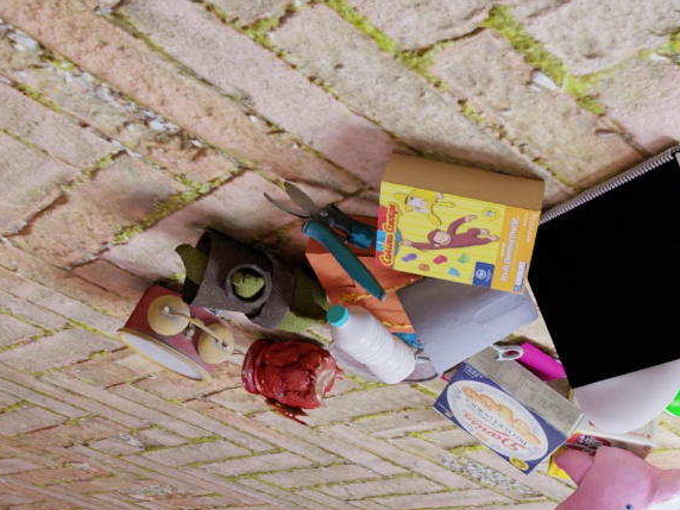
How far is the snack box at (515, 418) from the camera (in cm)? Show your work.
Opposite edges: (455, 369), (560, 447)
Physical span ≈ 15.0 cm
Apparent span = √((560 - 455)² + (447 - 369)²) = 131 px
Focal length ≈ 1090 px
Depth = focal length × physical span / apparent span = 1090 × 15.0 / 131 = 124.8 cm
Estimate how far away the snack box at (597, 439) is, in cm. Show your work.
Opposite edges: (555, 449), (652, 449)
Physical span ≈ 12.2 cm
Apparent span = 652 - 555 = 97 px
Depth = focal length × physical span / apparent span = 1090 × 12.2 / 97 = 137.1 cm
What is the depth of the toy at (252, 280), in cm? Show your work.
Opposite edges: (176, 251), (326, 299)
Physical span ≈ 15.6 cm
Apparent span = √((326 - 176)² + (299 - 251)²) = 157 px
Depth = focal length × physical span / apparent span = 1090 × 15.6 / 157 = 108.3 cm
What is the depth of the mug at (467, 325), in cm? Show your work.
Opposite edges: (423, 352), (528, 293)
Physical span ≈ 10.9 cm
Apparent span = √((528 - 423)² + (352 - 293)²) = 120 px
Depth = focal length × physical span / apparent span = 1090 × 10.9 / 120 = 99.0 cm
